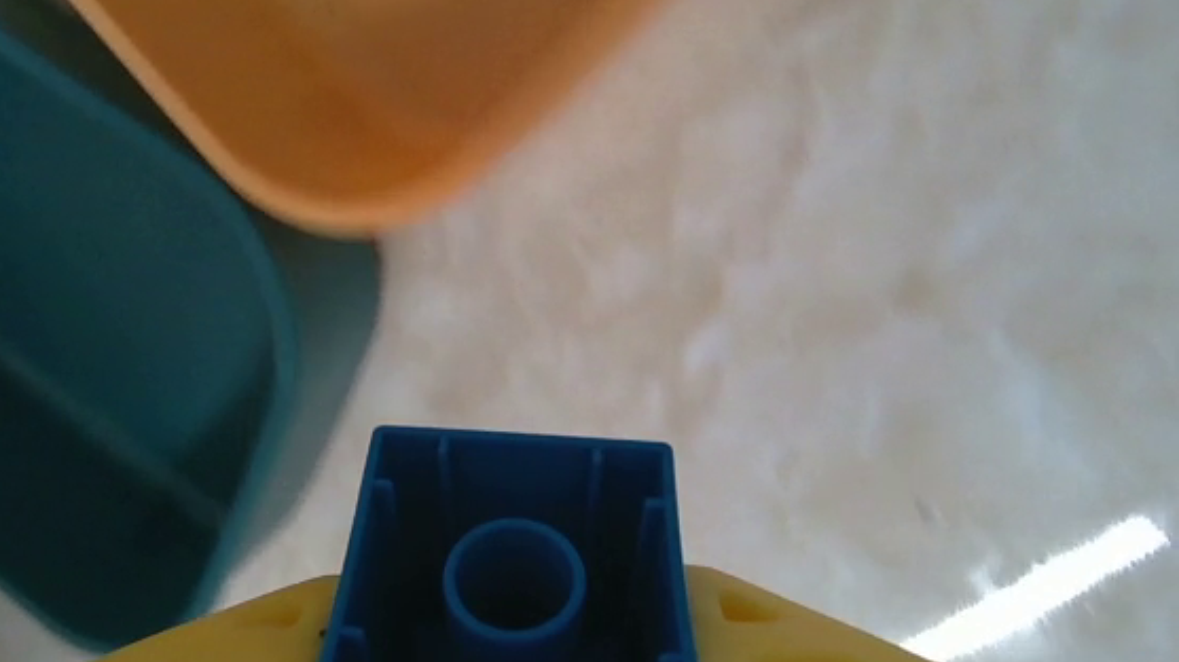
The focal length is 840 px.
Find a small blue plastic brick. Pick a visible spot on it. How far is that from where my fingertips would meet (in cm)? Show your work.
Where the fingertips would meet: at (507, 619), depth ~ 9.3 cm
Small blue plastic brick: at (509, 660), depth ~ 7.8 cm
Forward = object depth - fingertip depth = 7.8 - 9.3 = -1.5 cm
Right of the fingertips ~ 0.0 cm
Down from the fingertips ~ -0.2 cm
Distance = sqrt(forward**2 + right**2 + down**2) = sqrt((-1.5)**2 + 0.0**2 + (-0.2)**2) = 1.5 cm
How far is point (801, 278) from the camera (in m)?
0.210
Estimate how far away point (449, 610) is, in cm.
7.9
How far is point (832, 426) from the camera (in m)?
0.215
